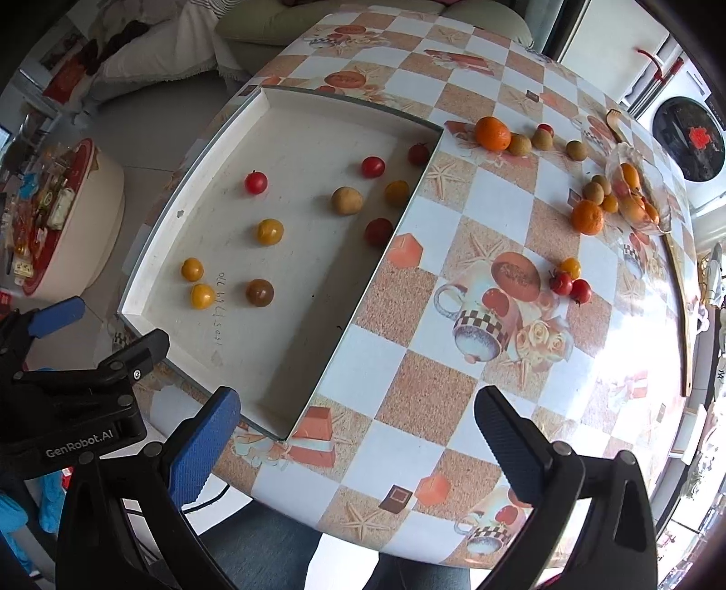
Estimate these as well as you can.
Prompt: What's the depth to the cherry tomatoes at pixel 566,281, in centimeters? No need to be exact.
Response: The range from the camera to the cherry tomatoes at pixel 566,281 is 19 centimeters.

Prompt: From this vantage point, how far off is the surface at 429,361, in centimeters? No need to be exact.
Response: Seen from the camera, the surface at 429,361 lies at a depth of 21 centimeters.

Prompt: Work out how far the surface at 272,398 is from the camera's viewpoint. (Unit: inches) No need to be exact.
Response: The surface at 272,398 lies at roughly 8 inches from the camera.

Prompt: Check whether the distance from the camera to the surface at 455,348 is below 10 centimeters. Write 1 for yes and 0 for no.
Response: 0

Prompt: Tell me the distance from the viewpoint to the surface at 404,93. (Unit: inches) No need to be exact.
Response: Seen from the camera, the surface at 404,93 lies at a depth of 10 inches.

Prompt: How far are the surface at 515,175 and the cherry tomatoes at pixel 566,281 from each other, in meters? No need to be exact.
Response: A string stretched from the surface at 515,175 to the cherry tomatoes at pixel 566,281 would measure 0.12 meters.

